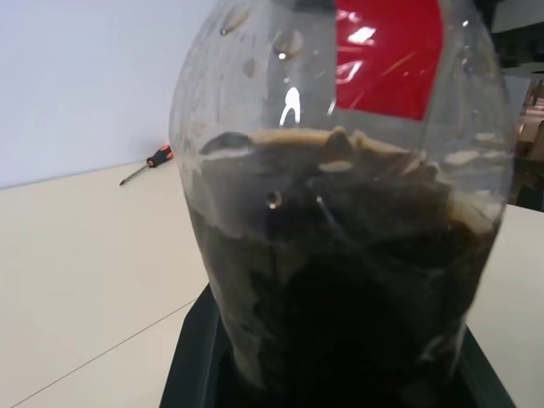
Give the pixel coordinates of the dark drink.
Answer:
[348, 295]

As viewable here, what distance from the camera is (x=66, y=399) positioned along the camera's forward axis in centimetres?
23.1

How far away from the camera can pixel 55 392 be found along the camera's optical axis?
0.771ft

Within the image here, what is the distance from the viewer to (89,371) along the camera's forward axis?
25.1 cm

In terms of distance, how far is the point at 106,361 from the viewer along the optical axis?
0.850 feet

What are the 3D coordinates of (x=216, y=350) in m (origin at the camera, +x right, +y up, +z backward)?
(-0.010, -0.028, -0.067)

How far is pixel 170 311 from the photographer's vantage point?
12.18 inches

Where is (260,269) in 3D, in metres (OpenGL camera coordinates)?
(-0.002, -0.013, -0.072)

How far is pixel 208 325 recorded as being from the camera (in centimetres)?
7.0

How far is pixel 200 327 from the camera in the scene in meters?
0.07

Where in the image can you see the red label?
(384, 44)

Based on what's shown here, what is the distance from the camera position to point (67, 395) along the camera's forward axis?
0.23 metres
